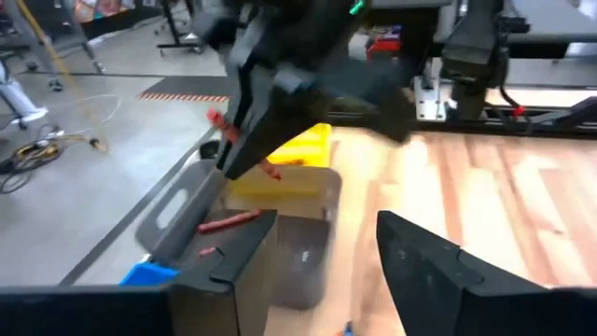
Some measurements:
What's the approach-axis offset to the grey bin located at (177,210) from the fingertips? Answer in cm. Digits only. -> 22.5
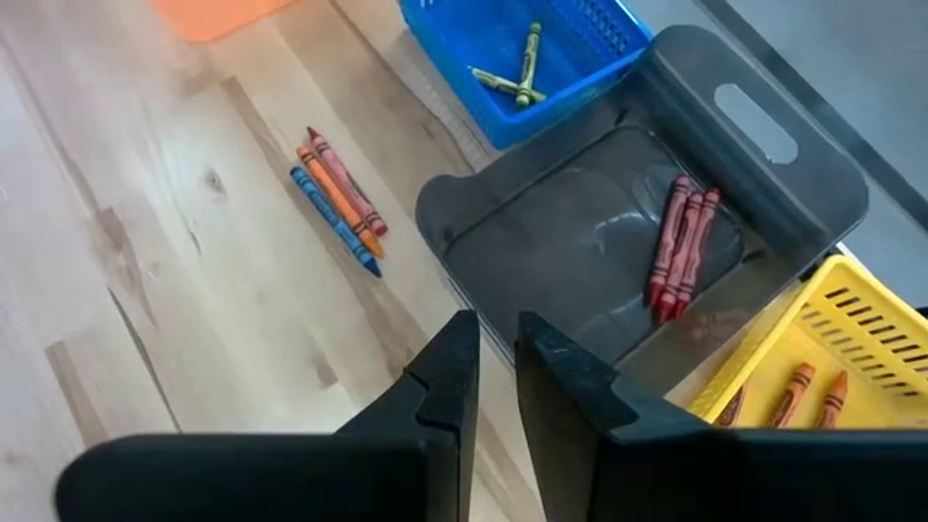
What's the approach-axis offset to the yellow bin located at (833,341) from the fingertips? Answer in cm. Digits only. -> 14.3
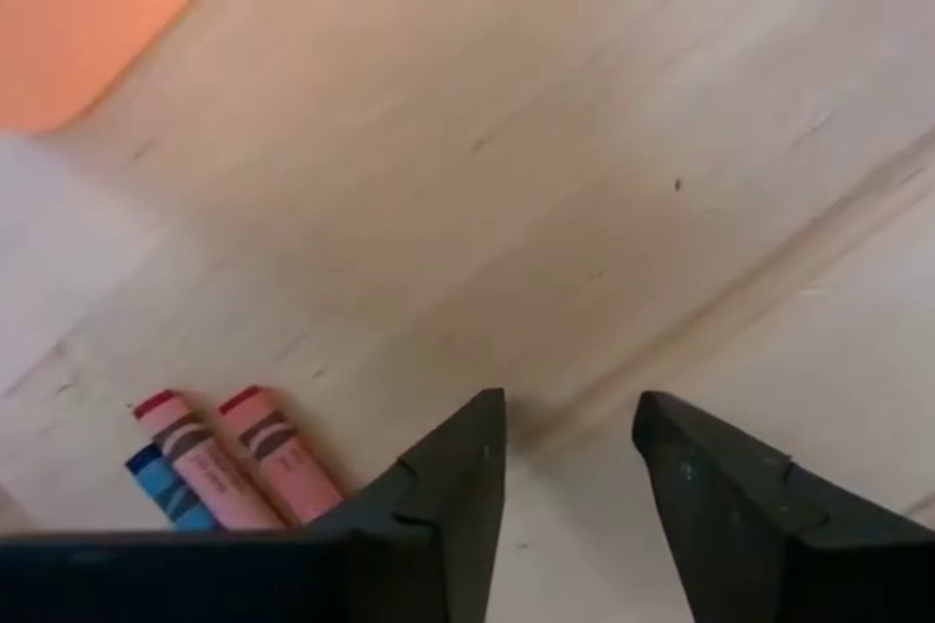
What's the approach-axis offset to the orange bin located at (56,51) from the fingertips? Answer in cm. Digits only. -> 2.0
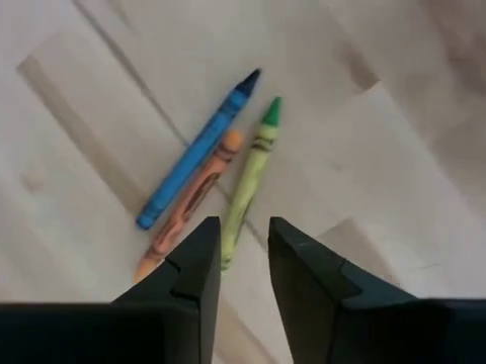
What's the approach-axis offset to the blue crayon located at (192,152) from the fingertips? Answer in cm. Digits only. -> 5.3
